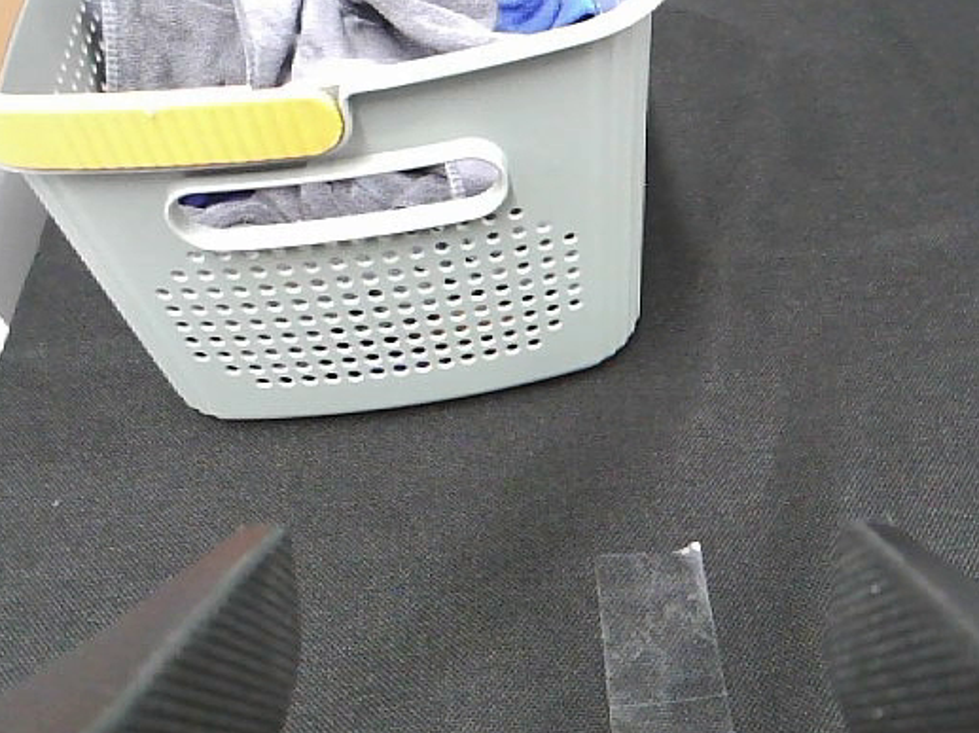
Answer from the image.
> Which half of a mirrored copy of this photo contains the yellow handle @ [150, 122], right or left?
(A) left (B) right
B
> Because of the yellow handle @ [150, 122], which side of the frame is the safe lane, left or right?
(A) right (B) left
A
